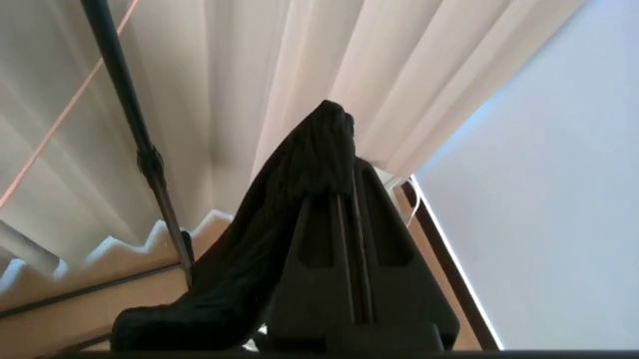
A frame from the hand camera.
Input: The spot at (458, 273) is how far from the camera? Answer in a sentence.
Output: The z-distance from the camera to the spot at (458, 273) is 1.354m.
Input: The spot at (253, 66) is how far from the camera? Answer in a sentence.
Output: The z-distance from the camera to the spot at (253, 66) is 0.599m.
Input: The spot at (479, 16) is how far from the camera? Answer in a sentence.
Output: The z-distance from the camera to the spot at (479, 16) is 0.682m.
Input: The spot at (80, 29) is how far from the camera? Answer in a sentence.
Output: The z-distance from the camera to the spot at (80, 29) is 0.495m.
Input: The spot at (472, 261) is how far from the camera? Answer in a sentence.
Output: The z-distance from the camera to the spot at (472, 261) is 1.282m.
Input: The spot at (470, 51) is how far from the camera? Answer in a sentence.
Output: The z-distance from the camera to the spot at (470, 51) is 0.789m.
